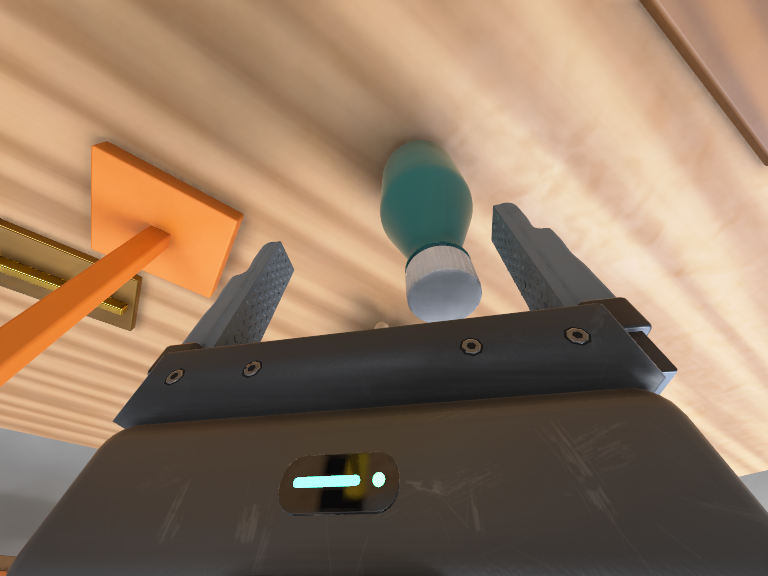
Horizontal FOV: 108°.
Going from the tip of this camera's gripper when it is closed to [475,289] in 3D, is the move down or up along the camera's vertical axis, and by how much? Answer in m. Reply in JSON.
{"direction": "down", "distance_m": 0.026}

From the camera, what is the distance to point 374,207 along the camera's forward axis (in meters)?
0.23

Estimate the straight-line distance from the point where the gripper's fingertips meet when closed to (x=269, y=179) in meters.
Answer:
0.12

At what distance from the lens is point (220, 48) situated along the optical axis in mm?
169

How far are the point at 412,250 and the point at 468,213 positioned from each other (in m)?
0.04

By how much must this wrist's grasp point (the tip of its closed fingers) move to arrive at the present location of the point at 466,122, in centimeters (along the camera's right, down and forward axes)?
(5.5, -8.6, 3.9)

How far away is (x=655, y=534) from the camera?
3.3 cm

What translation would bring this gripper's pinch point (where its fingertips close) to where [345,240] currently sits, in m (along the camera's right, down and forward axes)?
(-0.035, -0.017, 0.099)

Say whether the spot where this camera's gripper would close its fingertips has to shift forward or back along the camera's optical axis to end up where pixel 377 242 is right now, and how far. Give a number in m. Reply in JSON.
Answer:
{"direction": "forward", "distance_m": 0.099}

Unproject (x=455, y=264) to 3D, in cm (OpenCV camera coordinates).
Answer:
(2.5, -0.8, 9.9)

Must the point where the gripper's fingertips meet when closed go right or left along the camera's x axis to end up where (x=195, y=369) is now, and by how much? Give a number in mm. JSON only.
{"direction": "left", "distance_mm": 47}

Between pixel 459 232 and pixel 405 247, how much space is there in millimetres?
26

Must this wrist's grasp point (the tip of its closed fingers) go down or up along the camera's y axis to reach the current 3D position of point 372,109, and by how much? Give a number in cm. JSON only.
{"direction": "up", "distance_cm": 9.3}

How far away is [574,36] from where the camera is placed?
162 mm

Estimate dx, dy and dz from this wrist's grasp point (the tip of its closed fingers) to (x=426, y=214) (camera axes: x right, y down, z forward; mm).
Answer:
(19, -8, -22)

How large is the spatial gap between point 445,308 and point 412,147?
0.12 metres

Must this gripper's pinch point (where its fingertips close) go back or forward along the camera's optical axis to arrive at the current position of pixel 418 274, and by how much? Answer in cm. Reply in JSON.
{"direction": "back", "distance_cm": 4.9}

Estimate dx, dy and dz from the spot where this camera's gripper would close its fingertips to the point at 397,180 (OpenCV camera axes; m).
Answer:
(0.007, -0.032, -0.001)

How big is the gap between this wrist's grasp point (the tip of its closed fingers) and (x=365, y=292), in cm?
14.0

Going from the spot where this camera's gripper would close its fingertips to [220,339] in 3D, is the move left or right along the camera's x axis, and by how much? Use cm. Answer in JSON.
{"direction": "left", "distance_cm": 5.8}
